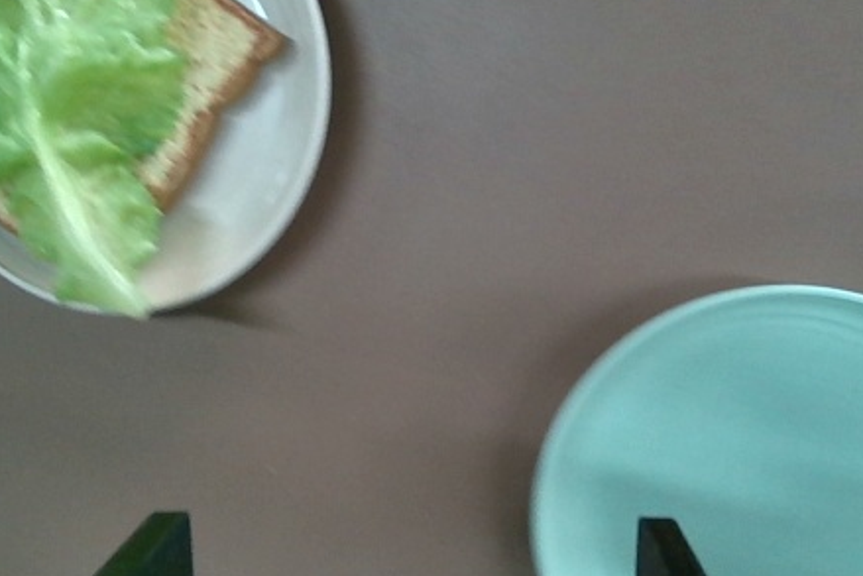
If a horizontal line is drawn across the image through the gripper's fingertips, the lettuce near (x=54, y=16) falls above it.
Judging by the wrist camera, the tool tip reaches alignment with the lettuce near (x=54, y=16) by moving up.
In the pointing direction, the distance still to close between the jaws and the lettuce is 0.15 meters.
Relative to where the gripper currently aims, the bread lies 0.09 meters left and 0.13 meters up.
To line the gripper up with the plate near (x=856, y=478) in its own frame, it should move 0.17 meters right and 0.05 meters down.
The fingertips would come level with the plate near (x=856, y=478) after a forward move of 0.14 meters.
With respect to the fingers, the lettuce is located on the left.
